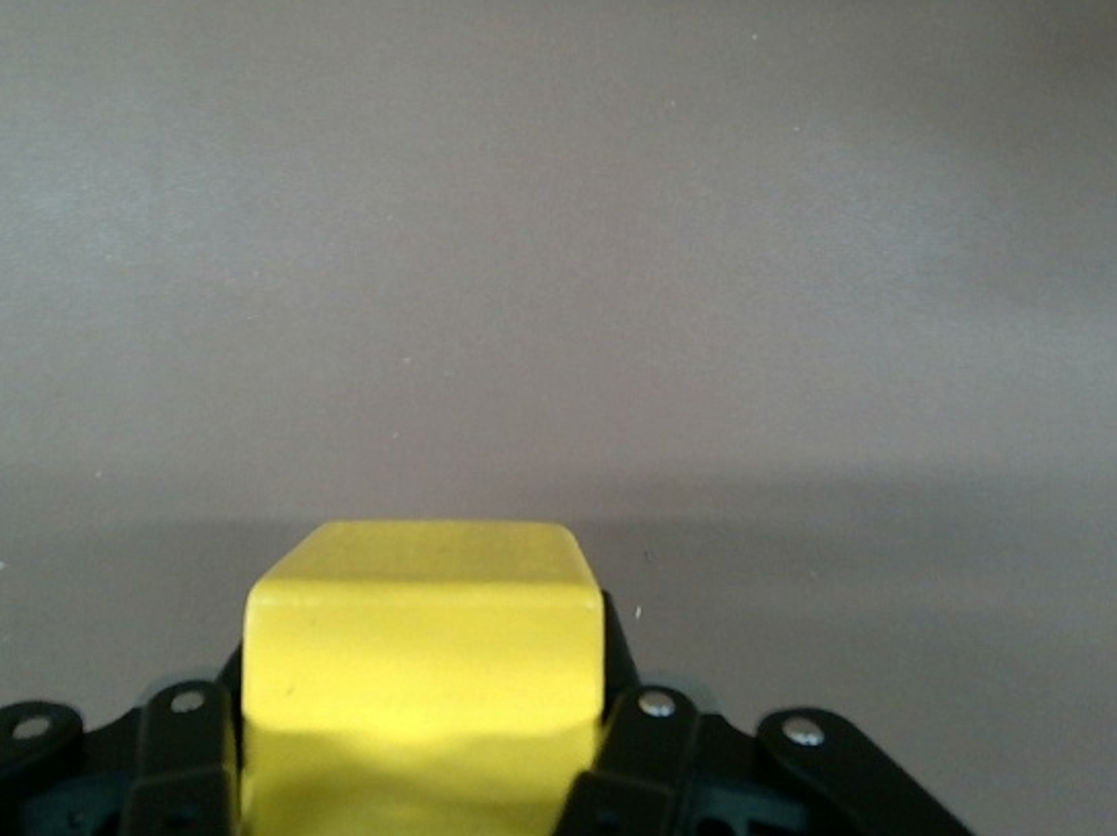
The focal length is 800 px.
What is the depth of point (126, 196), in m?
0.244
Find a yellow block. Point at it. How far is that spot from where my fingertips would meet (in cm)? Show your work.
Where the fingertips would meet: at (447, 635), depth: about 16.4 cm
Yellow block: at (423, 655), depth: about 10.8 cm
Ahead = object depth - fingertip depth = 10.8 - 16.4 = -5.6 cm
Right of the fingertips: about 0.0 cm
Down from the fingertips: about -1.8 cm
Distance = sqrt(ahead^2 + right^2 + down^2) = sqrt((-5.6)^2 + 0.0^2 + (-1.8)^2) = 5.9 cm
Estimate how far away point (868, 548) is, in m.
0.245
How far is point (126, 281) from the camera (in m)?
0.244
